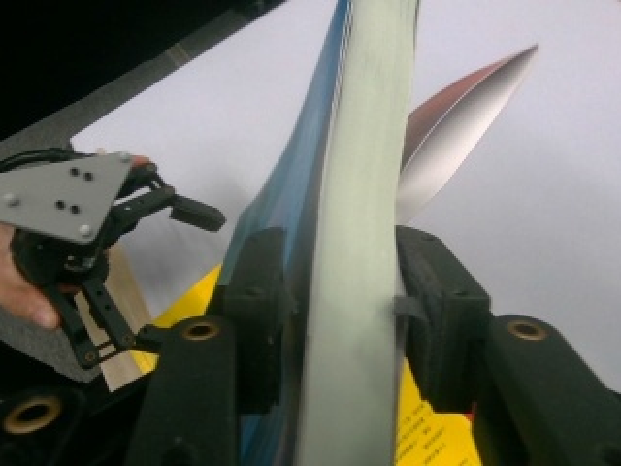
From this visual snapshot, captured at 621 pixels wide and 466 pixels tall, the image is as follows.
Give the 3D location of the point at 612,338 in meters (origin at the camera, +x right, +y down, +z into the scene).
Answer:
(0.195, 0.068, 0.276)

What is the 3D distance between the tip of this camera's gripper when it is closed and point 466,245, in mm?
235

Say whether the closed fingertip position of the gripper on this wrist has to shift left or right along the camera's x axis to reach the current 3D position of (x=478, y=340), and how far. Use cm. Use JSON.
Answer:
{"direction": "right", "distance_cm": 2.3}

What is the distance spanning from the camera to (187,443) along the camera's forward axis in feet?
0.157

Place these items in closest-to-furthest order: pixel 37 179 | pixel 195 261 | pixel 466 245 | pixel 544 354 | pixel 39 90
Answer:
pixel 544 354, pixel 37 179, pixel 466 245, pixel 195 261, pixel 39 90

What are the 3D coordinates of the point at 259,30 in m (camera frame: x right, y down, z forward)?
(-0.056, -0.222, 0.458)

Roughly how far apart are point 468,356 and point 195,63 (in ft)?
1.518

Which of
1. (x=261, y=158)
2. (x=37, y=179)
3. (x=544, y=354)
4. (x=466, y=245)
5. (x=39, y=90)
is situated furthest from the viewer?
(x=39, y=90)

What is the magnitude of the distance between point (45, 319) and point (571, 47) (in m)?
0.459

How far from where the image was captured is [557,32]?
15.08 inches

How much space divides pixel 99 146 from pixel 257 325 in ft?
1.431

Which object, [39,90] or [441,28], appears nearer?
[441,28]

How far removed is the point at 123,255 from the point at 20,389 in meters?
0.272

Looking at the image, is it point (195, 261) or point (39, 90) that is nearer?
point (195, 261)

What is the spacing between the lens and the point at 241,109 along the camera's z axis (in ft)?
1.380

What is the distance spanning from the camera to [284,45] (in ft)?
1.455

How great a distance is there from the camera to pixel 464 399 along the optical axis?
0.076m

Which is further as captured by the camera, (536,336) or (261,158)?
(261,158)

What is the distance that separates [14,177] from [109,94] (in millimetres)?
1345

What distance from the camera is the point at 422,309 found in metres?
0.079

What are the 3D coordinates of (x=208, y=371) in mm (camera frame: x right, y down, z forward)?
(-14, 20, 59)

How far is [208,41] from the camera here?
1.354 meters

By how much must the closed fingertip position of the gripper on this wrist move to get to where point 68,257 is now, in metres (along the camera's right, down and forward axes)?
(-0.153, 0.008, 0.139)

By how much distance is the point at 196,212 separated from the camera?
0.319 m

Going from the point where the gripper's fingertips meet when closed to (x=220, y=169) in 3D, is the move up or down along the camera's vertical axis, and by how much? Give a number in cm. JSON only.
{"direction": "up", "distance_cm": 6.6}

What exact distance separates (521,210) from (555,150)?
6.1 centimetres

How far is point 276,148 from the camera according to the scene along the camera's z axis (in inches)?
15.41
